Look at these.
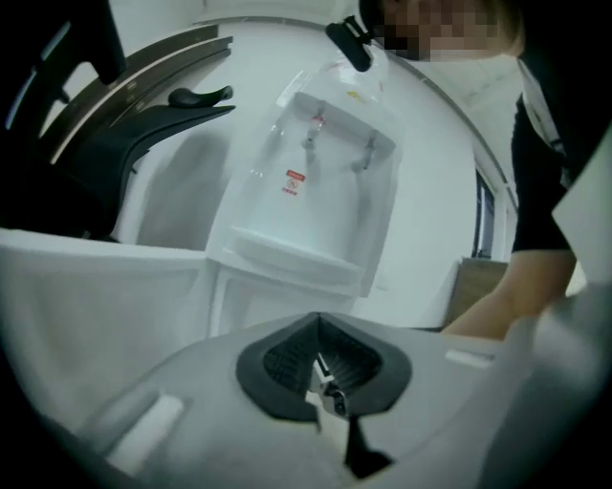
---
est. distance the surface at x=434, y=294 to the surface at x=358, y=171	114.8 cm.
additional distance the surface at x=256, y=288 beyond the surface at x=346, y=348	29.2 cm.
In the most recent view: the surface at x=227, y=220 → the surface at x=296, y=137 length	18.5 cm.
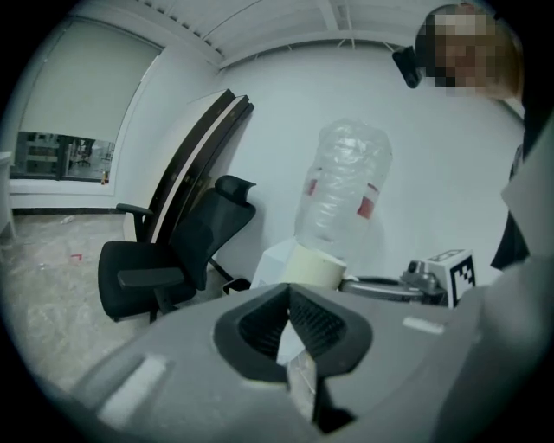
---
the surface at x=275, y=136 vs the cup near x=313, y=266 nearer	The cup near x=313, y=266.
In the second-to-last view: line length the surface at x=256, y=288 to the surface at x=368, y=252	29.3 cm.
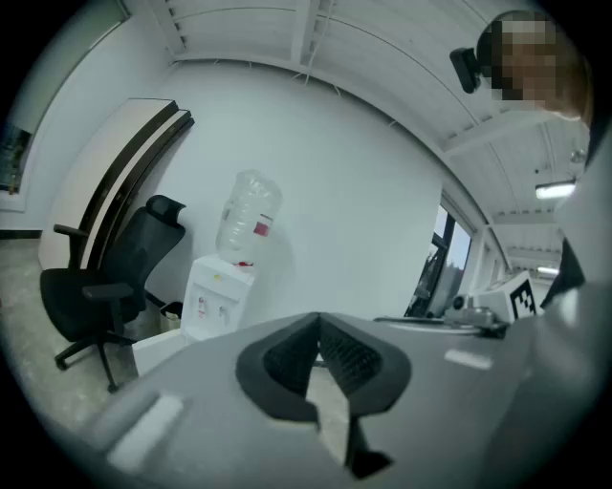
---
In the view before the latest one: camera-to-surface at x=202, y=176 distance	92.6 cm.
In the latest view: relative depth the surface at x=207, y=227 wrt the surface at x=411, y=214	-32.5 cm.
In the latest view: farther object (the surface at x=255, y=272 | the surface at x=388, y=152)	The surface at x=388, y=152.
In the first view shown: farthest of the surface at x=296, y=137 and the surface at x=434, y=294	The surface at x=434, y=294.
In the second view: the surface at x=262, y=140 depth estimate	93.6 cm.
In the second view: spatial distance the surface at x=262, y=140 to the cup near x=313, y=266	106.8 cm.
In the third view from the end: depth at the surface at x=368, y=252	25.7 cm.
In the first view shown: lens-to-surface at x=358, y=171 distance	25.9 cm.
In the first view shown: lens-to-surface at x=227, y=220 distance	18.7 cm.
